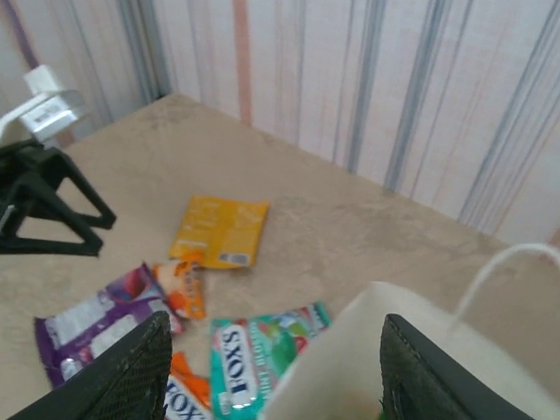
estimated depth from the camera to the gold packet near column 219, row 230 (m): 0.630
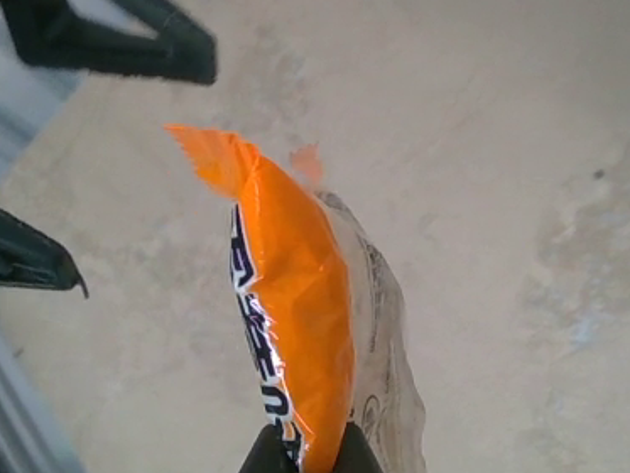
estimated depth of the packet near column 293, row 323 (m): 0.079
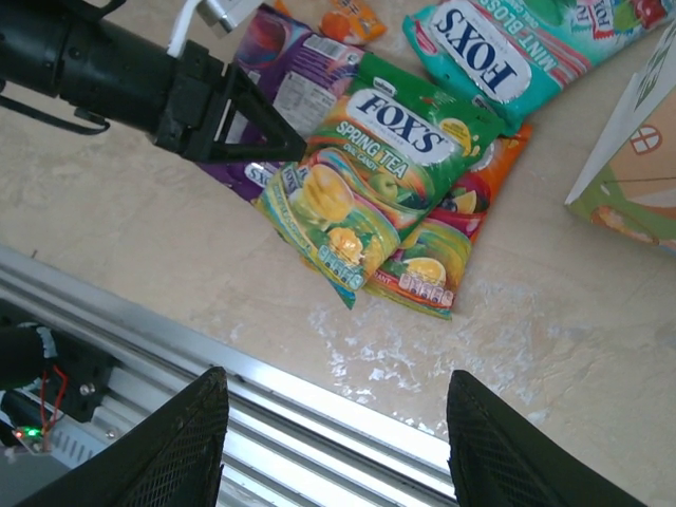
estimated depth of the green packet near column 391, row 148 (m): 0.299
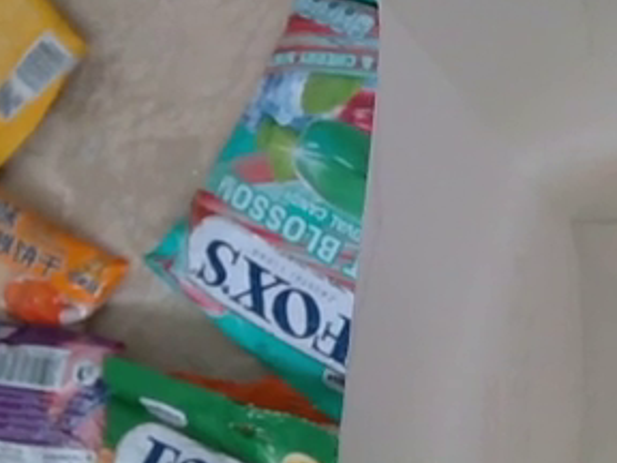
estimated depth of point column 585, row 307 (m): 0.318
